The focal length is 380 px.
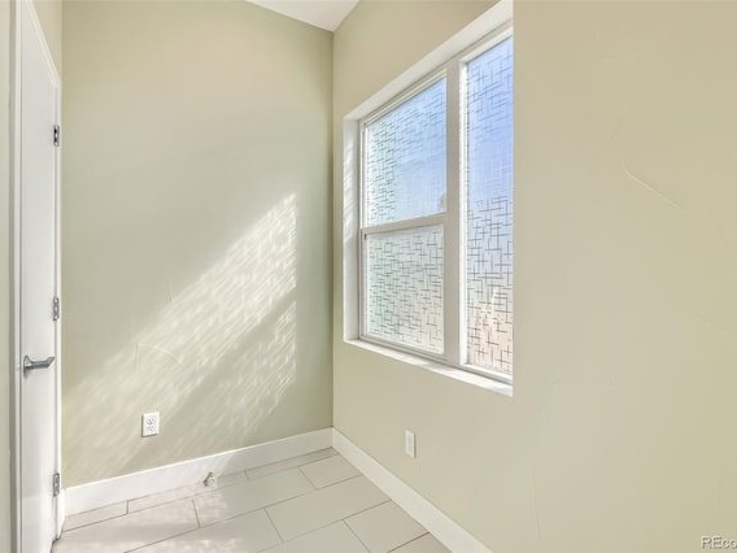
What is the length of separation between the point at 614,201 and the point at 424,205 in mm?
1022

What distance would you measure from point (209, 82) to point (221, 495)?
2.29m

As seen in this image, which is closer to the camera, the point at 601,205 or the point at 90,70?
the point at 601,205

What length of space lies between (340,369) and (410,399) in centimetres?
75

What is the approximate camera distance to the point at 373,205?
242 cm

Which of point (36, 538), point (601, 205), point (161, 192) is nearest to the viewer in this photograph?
point (601, 205)

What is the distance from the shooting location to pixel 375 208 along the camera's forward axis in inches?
94.3

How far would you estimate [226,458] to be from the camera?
2.23 metres

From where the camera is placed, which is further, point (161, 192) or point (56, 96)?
point (161, 192)

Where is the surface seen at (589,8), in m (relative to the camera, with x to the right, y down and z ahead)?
(0.64, -0.77, 1.09)

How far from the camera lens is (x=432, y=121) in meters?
1.94

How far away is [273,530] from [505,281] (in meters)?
1.52

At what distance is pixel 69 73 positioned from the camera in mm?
1824

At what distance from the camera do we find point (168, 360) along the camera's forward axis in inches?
82.1

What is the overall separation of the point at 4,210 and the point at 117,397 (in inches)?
53.1

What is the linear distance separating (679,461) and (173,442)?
2.24 metres

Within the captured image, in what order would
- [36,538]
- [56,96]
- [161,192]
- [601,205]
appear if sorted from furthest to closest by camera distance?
[161,192], [56,96], [36,538], [601,205]

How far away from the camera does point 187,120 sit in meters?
2.12

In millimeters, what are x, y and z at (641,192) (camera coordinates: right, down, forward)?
(714, -218, 987)

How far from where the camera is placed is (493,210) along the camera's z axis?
1579mm

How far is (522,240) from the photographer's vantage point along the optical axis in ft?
4.26

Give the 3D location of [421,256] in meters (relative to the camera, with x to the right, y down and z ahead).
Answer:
(0.28, -0.11, 2.00)

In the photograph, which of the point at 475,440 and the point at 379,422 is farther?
the point at 379,422
